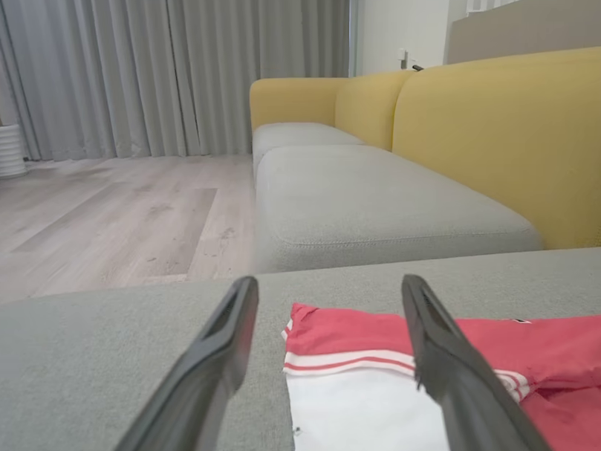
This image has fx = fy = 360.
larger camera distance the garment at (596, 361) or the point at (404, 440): The garment at (596, 361)
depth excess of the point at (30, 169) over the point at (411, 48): 39 inches
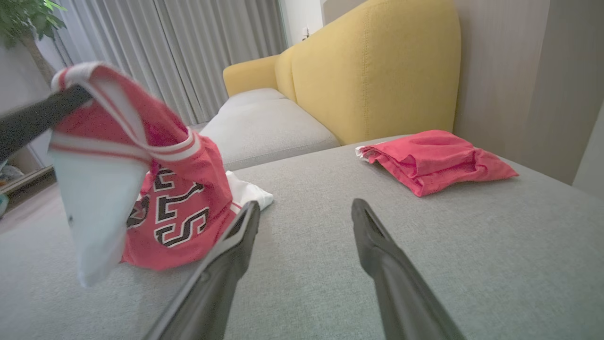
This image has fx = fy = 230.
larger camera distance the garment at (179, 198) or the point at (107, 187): The garment at (179, 198)
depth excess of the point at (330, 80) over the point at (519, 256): 23 inches
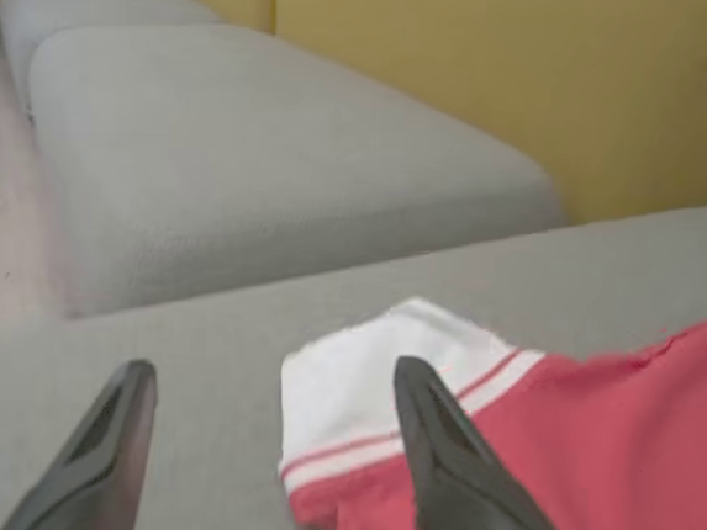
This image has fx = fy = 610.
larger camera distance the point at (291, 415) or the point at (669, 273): The point at (669, 273)
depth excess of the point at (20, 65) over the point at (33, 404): 49 inches
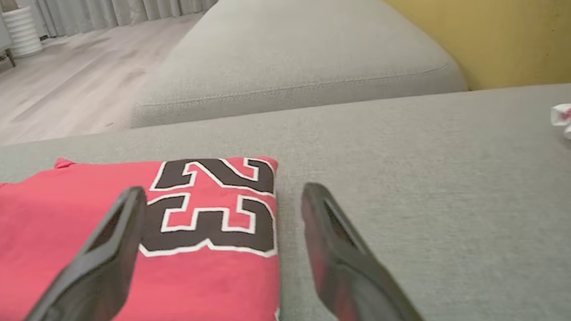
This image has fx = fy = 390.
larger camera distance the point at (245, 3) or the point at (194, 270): The point at (245, 3)
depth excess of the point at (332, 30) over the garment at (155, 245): 22 inches
